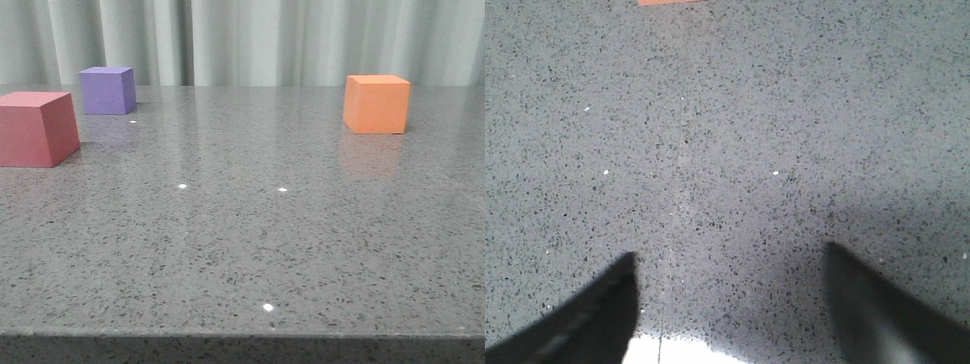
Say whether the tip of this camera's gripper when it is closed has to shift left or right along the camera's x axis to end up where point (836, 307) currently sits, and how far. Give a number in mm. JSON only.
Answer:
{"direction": "right", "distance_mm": 28}

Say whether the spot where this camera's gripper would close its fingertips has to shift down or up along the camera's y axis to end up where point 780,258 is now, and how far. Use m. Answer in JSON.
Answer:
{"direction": "down", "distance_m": 0.023}

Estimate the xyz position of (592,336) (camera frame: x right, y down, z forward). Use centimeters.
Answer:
(-2.8, 3.4, 7.8)

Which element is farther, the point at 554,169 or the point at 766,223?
the point at 554,169

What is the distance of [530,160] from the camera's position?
0.962 ft

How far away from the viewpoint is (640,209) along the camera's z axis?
268mm

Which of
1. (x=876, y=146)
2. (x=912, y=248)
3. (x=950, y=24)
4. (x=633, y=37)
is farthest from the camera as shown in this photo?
(x=633, y=37)

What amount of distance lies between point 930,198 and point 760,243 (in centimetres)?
11.3

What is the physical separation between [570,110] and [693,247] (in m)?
0.15

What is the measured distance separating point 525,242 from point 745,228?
160 mm

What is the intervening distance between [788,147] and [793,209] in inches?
1.79

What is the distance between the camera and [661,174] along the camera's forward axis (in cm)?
27.4

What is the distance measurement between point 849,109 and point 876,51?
0.05 meters

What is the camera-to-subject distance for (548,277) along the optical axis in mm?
262

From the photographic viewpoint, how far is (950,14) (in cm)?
28.2

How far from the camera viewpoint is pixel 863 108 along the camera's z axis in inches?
10.55

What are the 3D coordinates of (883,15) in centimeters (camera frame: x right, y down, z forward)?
(12.2, -12.1, 29.0)

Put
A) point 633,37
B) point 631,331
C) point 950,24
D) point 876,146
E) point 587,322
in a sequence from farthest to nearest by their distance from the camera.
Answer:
point 633,37
point 950,24
point 876,146
point 631,331
point 587,322

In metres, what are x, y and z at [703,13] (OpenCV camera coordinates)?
(-0.018, -0.134, 0.315)

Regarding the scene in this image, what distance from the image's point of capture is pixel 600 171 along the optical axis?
282 mm

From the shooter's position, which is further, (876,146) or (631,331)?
(876,146)

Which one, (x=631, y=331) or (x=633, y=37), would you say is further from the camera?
(x=633, y=37)

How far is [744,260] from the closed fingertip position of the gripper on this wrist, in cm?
13.3

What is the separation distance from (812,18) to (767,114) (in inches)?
3.53

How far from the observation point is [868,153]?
257mm

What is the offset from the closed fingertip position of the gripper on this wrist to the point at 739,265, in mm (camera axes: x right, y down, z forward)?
(6, 29, 130)

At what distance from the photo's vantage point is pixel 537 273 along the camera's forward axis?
0.865ft
